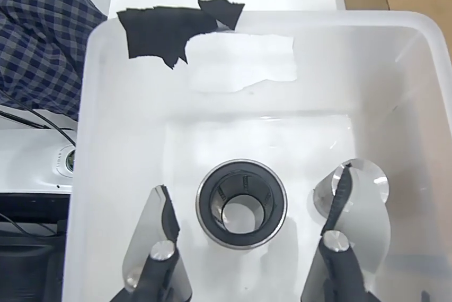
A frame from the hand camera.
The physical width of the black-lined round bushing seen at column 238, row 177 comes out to 5.0 cm.
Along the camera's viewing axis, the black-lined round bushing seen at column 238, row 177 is 15.2 cm out.
